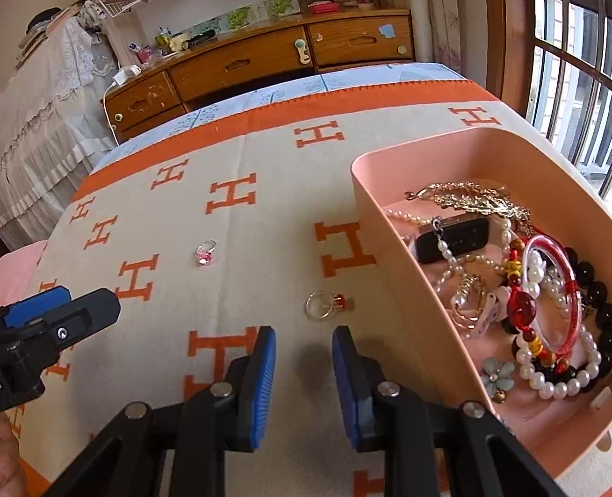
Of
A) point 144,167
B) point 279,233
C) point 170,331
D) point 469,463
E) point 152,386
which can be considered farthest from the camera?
point 144,167

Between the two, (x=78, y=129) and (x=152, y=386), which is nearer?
(x=152, y=386)

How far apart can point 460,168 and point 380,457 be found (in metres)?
0.184

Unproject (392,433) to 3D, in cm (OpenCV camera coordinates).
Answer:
(2.2, 4.7, 6.0)

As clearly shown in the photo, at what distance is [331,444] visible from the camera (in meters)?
0.106

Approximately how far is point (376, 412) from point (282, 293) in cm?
10.1

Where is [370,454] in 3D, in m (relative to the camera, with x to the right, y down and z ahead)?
(0.029, 0.090, 0.100)

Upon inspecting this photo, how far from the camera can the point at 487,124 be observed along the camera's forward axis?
0.234 metres

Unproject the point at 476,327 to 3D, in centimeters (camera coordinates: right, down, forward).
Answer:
(7.0, 3.2, 9.9)

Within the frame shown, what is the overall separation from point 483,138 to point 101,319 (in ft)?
0.825

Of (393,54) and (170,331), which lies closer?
(170,331)

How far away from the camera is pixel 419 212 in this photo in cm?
17.7

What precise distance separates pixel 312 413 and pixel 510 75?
2.847ft

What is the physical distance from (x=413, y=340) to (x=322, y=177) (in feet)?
0.472

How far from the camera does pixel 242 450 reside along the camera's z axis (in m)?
0.064

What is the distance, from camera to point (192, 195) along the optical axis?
253 mm

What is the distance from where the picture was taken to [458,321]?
103 millimetres

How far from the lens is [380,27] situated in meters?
0.683

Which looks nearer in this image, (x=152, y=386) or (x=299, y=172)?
(x=152, y=386)

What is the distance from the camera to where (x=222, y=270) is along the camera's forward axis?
18.5 cm

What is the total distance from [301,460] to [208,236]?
0.166 metres

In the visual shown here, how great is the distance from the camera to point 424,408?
0.065m

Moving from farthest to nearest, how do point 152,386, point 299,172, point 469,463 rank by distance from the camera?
1. point 299,172
2. point 152,386
3. point 469,463
